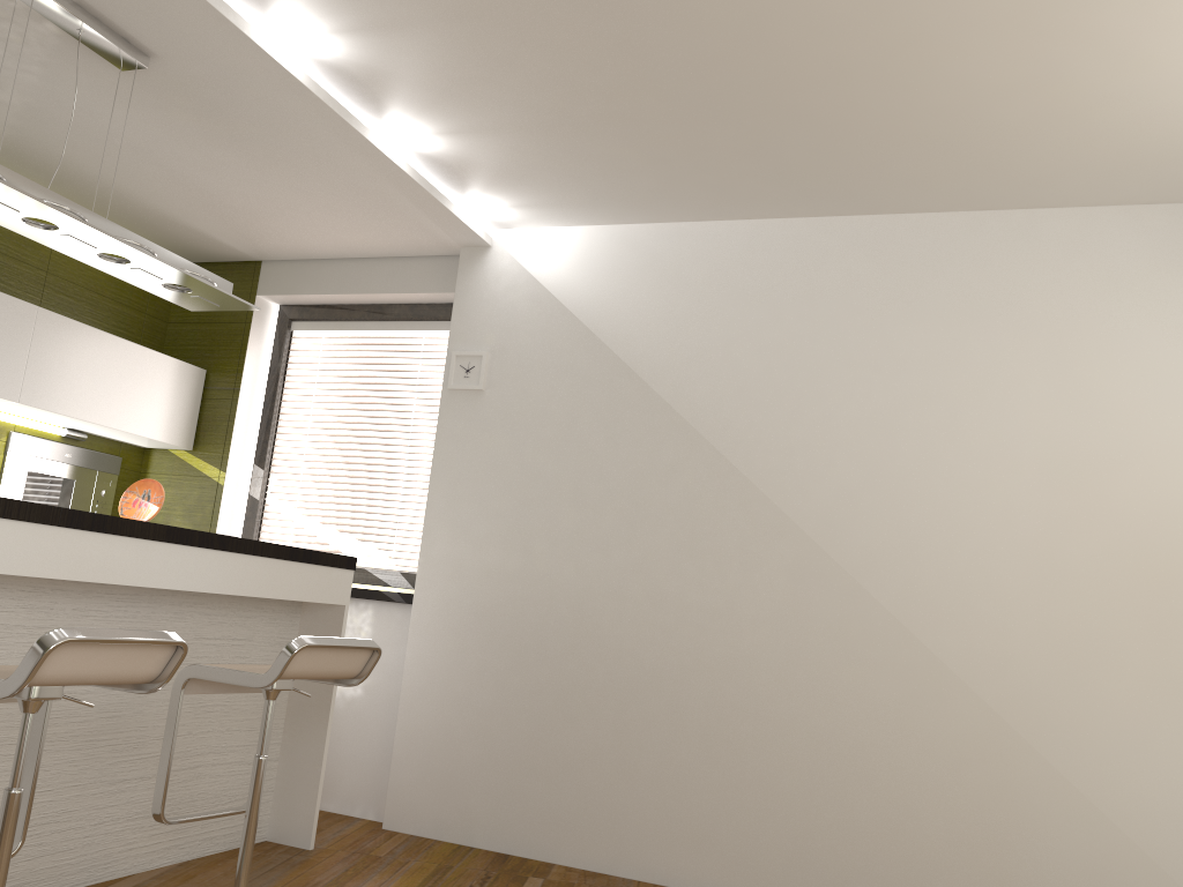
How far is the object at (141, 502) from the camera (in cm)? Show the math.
Edges: (119, 500), (164, 500)
True span ≈ 16.4 cm
Apparent span = 164 - 119 = 45 px
Focal length ≈ 1020 px
Depth = focal length · true span / apparent span = 1020 · 16.4 / 45 = 371.7 cm
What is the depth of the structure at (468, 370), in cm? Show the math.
Edges: (449, 371), (486, 371)
True span ≈ 17.0 cm
Apparent span = 486 - 449 = 37 px
Depth = focal length · true span / apparent span = 1020 · 17.0 / 37 = 468.6 cm
